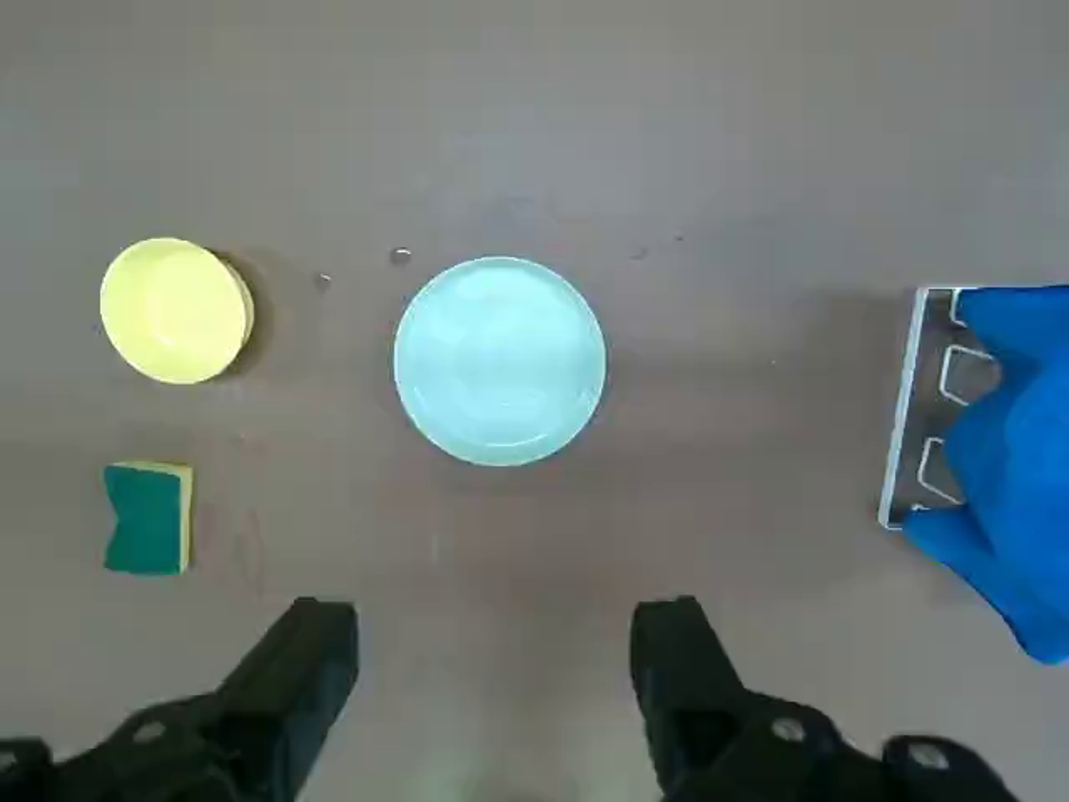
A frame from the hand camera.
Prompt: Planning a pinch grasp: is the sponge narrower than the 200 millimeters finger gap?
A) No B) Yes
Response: B

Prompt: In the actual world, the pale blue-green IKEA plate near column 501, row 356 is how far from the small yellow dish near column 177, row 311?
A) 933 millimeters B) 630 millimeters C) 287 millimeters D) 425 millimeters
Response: C

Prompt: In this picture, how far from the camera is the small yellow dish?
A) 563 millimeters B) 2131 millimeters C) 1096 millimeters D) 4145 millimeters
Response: A

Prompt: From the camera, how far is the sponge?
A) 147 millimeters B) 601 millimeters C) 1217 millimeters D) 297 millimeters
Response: B

